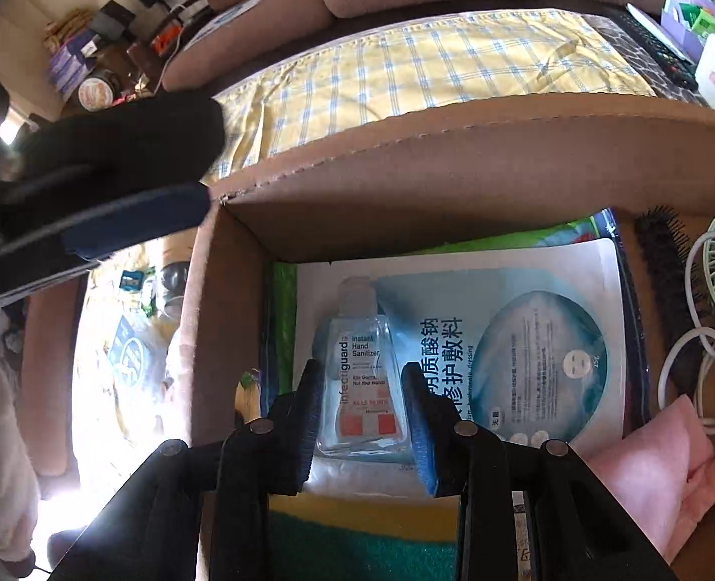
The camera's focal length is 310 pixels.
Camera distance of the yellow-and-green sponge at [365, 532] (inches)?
Estimated at 3.4 inches.
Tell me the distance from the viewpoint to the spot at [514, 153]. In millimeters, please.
The spot at [514, 153] sits about 101 millimeters away.
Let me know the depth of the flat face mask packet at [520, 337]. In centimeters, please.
12.3 centimeters or so.
